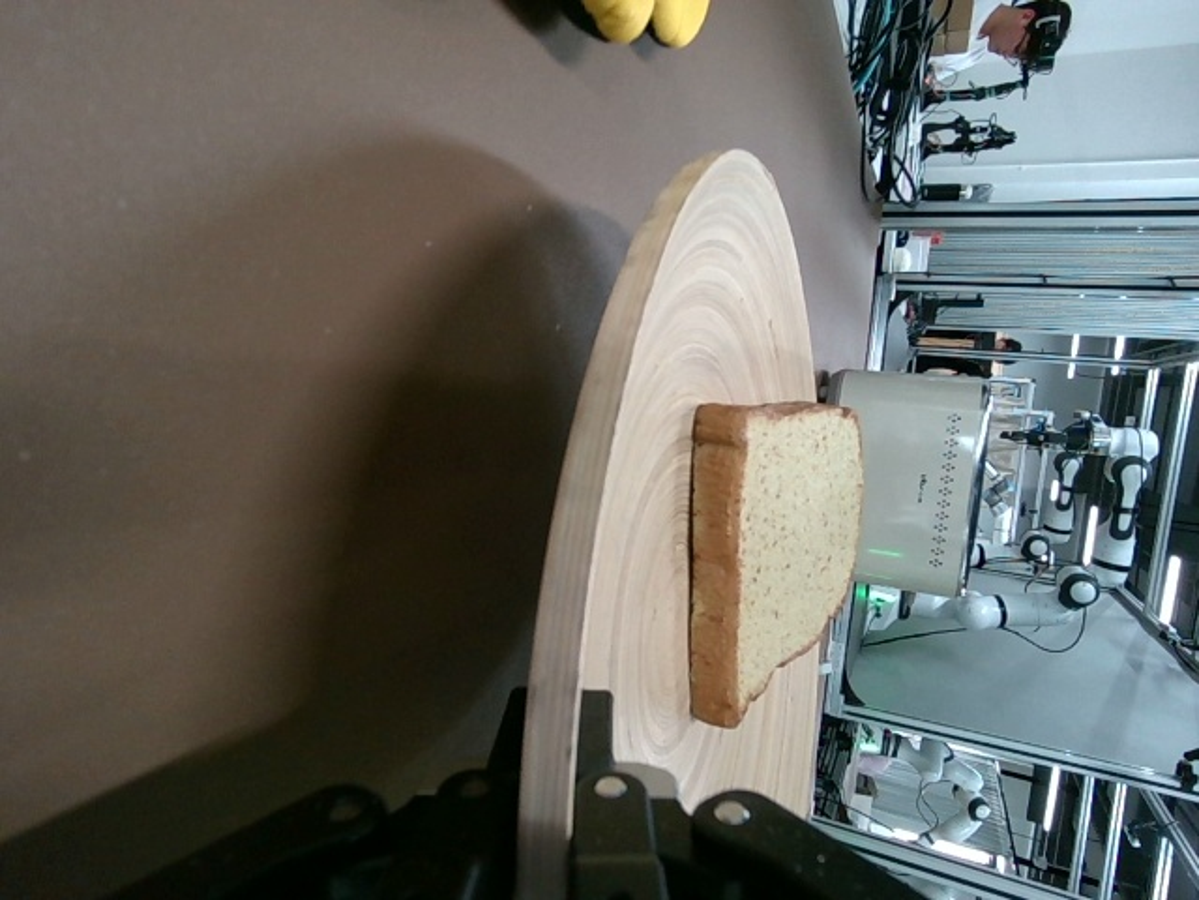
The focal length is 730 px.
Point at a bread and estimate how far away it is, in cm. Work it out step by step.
Pixel: (776, 469)
Opposite edges: (775, 669), (778, 404)
Size in the image = √((778 - 775)² + (669 - 404)²) = 265 px
Actual size ≈ 10.1 cm
Distance from the camera = focal length · actual size / size in the image = 730 · 10.1 / 265 = 27.8 cm
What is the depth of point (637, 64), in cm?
27.0
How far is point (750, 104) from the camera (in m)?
0.42
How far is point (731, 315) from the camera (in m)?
0.25
